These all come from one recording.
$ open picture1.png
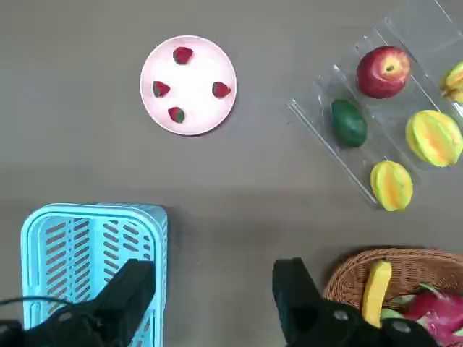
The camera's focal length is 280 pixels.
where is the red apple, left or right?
Right.
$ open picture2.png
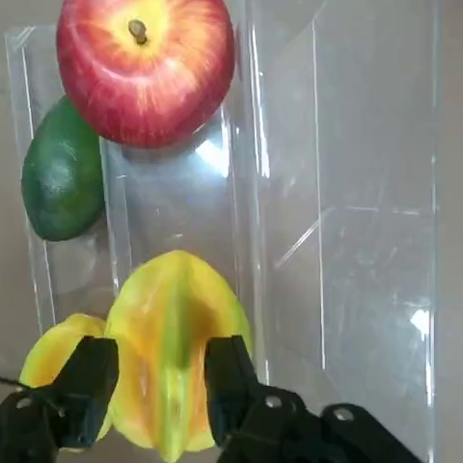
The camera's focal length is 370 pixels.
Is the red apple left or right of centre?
Left.
